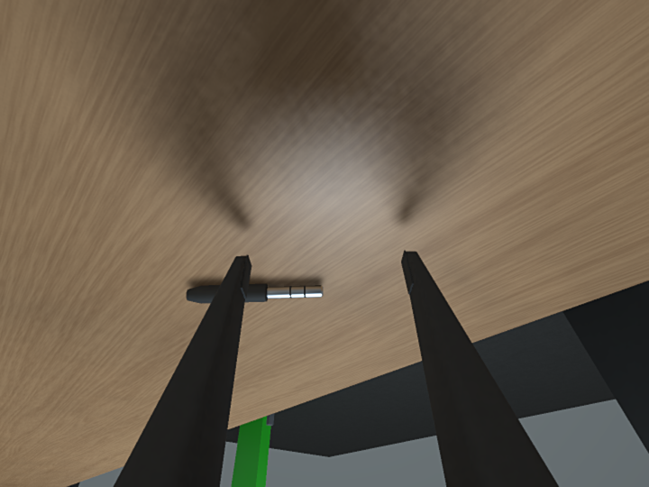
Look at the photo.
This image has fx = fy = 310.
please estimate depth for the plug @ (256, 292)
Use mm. 161 mm.
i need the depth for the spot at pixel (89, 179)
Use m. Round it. 0.12 m.
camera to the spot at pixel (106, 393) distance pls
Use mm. 292 mm.
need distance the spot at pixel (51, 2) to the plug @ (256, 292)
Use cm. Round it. 12 cm.
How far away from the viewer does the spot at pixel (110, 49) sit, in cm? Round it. 9 cm.
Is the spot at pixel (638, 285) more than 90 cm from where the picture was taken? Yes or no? Yes.
